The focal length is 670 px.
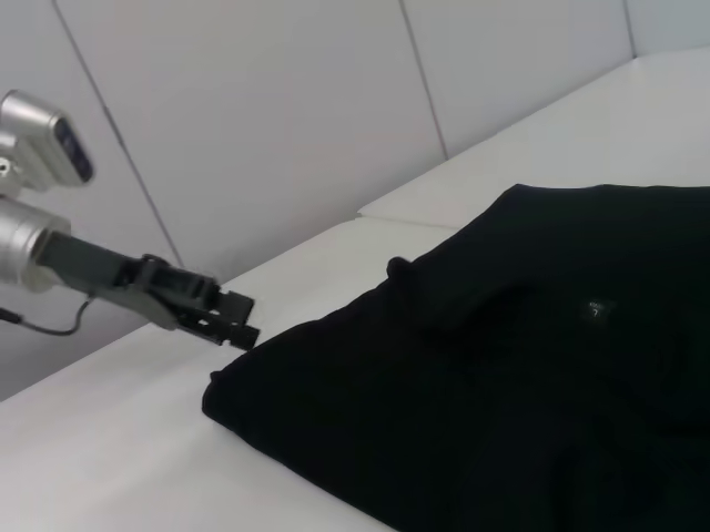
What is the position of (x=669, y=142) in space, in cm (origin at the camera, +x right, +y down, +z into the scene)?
(31.7, -12.9, 69.8)

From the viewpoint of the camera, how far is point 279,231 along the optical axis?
85.4 centimetres

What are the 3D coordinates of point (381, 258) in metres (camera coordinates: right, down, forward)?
(0.019, -0.009, 0.669)

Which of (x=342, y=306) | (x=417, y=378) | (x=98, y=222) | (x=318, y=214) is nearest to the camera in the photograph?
(x=417, y=378)

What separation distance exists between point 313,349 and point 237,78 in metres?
0.417

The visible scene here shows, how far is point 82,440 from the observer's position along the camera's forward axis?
521 mm

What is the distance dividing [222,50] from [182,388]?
1.384 ft

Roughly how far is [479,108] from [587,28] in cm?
24.0

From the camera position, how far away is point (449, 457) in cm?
35.7

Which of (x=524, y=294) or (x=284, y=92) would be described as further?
(x=284, y=92)

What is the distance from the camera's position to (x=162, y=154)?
771mm

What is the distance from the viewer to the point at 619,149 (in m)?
0.734

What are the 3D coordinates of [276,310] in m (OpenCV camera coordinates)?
(-0.080, 0.041, 0.635)

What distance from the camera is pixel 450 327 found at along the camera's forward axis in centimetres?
47.6

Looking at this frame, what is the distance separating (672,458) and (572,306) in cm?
15.7

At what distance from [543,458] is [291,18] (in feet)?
2.124

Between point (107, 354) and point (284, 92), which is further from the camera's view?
point (284, 92)

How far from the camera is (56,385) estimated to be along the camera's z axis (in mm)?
647

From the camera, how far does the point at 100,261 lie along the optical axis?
46.3 cm

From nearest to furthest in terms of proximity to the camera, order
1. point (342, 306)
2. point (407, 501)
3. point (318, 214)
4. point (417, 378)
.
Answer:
point (407, 501) → point (417, 378) → point (342, 306) → point (318, 214)

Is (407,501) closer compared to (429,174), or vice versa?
(407,501)

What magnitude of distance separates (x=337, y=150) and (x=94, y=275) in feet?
1.547

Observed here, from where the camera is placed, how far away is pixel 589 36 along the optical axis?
1057mm
